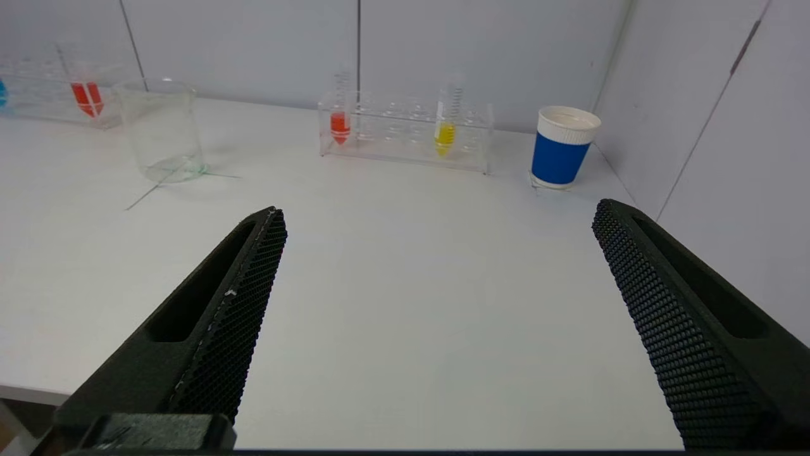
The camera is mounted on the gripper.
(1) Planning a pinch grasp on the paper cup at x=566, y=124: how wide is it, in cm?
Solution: 6.1 cm
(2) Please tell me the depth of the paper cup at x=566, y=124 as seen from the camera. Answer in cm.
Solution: 54.5 cm
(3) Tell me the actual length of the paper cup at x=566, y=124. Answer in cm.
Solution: 10.9 cm
